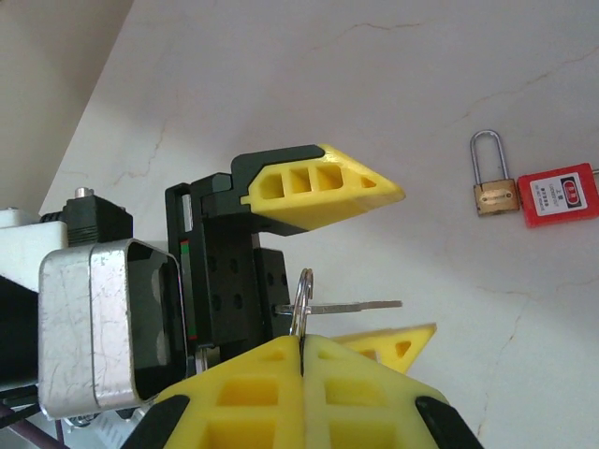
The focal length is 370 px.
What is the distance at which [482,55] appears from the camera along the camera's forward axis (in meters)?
0.324

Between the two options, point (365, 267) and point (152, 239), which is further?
point (152, 239)

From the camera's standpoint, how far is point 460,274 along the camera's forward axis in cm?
30.3

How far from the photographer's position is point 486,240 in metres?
0.299

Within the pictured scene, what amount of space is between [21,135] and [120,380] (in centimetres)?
64.5

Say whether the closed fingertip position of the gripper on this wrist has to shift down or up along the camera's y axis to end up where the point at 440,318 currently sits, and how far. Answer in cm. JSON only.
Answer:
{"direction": "down", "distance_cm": 4.5}

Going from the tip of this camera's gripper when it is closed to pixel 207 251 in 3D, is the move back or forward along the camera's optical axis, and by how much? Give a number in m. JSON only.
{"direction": "forward", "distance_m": 0.058}

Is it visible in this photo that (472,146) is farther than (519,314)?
Yes

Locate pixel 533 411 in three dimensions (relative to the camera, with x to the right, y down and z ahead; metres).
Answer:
(0.173, 0.137, 0.267)

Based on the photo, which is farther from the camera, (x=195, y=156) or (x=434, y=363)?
(x=195, y=156)

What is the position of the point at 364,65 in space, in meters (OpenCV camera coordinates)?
(0.069, -0.164, 0.376)

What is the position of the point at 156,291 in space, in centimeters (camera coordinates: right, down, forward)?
(-4.7, 2.2, 12.1)

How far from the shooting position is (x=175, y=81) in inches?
19.85

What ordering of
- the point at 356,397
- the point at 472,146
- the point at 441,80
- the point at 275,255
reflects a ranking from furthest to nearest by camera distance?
the point at 441,80 > the point at 472,146 > the point at 275,255 > the point at 356,397

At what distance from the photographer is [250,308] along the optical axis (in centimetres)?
17.1

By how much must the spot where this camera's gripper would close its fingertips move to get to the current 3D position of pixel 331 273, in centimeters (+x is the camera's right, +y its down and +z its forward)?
(3.1, 1.4, 26.1)

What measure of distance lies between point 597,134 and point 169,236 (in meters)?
0.315

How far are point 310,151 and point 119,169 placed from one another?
46.1 centimetres

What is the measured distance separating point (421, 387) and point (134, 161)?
0.529 metres

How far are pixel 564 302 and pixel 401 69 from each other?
9.70 inches

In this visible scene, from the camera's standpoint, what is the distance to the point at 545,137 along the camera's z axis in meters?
0.292

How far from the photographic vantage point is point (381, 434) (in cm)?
6.0

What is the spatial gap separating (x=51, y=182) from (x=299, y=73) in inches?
19.87

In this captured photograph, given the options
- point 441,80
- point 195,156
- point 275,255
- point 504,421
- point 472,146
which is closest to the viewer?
point 275,255

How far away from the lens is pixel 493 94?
0.314m

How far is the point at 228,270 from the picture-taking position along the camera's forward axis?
0.531 ft

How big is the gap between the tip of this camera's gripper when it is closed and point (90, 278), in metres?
0.063
